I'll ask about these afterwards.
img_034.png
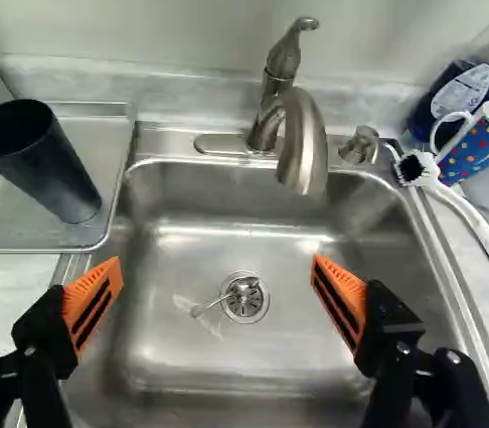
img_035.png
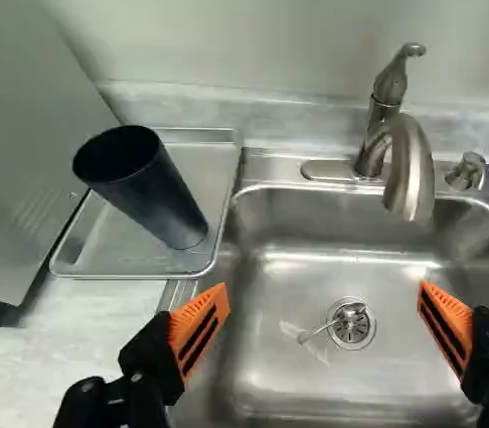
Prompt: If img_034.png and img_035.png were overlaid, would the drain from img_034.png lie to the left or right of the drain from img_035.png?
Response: left

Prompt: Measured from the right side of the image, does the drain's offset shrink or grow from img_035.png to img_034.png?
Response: grow

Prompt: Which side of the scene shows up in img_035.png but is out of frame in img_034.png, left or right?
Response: left

